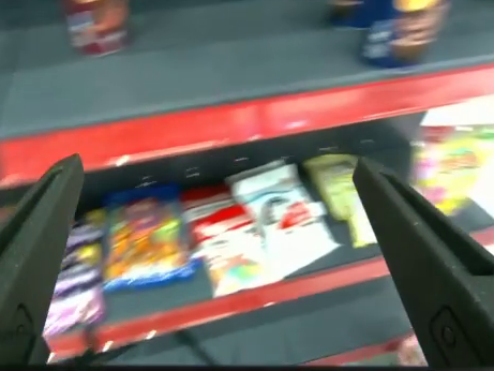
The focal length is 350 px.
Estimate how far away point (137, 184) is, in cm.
80.0
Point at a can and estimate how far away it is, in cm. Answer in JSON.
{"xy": [401, 34], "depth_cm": 36.5}
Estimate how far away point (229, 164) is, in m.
0.838
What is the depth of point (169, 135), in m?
0.357
